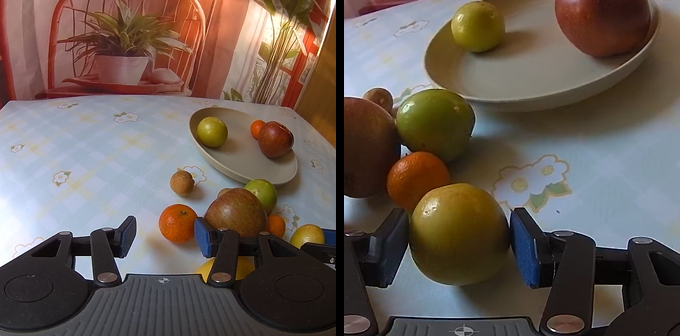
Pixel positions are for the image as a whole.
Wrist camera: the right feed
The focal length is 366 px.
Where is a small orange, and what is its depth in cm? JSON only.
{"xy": [417, 180], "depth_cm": 19.5}
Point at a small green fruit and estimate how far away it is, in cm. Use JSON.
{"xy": [477, 26], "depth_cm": 30.0}
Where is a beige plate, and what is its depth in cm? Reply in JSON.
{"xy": [525, 80], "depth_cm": 26.7}
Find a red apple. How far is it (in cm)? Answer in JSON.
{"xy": [603, 14], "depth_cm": 21.4}
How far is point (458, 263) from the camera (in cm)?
12.1
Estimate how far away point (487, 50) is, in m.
0.314
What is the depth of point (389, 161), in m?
0.216
